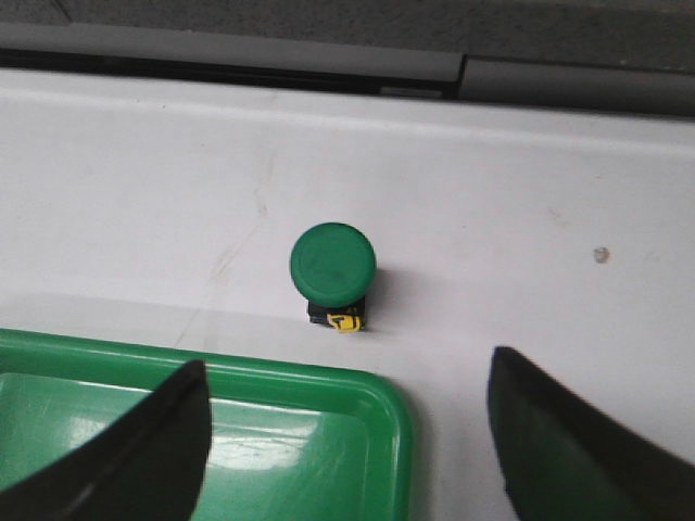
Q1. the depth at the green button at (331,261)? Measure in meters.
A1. 0.233 m

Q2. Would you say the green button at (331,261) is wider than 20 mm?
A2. yes

